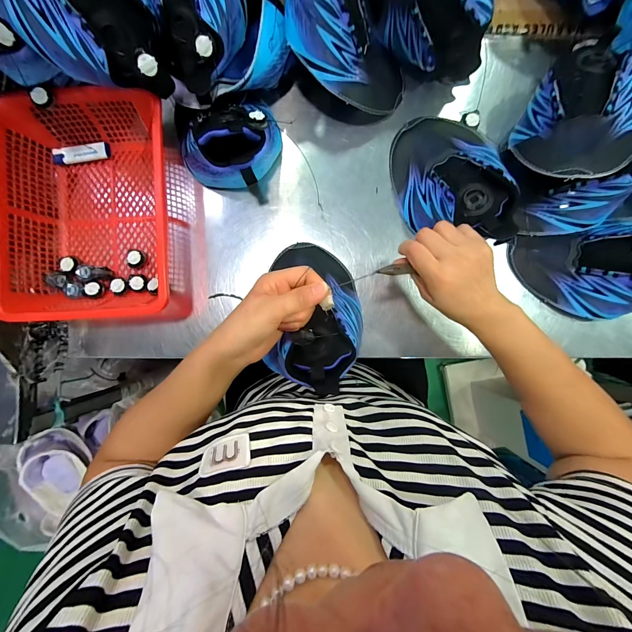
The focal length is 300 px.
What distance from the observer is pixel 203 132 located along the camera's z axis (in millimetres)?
383

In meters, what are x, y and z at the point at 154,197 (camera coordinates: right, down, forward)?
(-0.211, -0.154, 0.392)

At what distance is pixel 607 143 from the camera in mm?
351

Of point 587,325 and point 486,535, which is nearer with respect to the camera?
point 486,535

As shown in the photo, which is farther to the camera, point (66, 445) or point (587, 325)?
point (66, 445)

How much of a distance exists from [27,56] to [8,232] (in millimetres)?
211

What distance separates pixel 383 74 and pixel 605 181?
33.2cm

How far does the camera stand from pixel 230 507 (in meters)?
0.209

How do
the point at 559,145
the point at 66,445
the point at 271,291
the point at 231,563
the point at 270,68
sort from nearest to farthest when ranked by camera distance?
the point at 231,563 → the point at 271,291 → the point at 559,145 → the point at 270,68 → the point at 66,445

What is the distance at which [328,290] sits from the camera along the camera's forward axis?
300 mm

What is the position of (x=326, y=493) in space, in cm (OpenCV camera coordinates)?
(0.8, 13.2, 22.4)

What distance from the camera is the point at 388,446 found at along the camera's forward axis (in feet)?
0.845

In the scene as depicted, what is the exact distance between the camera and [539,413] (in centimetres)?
32.3

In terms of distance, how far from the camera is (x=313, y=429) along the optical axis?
260 mm

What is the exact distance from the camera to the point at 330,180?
46.7 centimetres

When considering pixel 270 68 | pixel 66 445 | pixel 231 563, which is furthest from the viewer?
pixel 66 445

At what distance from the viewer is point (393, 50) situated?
44.1 centimetres

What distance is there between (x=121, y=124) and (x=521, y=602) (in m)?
0.666

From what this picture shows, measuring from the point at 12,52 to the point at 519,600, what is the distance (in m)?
0.653

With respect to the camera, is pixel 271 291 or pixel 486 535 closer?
pixel 486 535

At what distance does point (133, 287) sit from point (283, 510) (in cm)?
39.0

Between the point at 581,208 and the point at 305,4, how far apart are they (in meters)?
0.441

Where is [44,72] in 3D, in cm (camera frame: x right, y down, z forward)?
(-33.5, -30.0, 37.1)
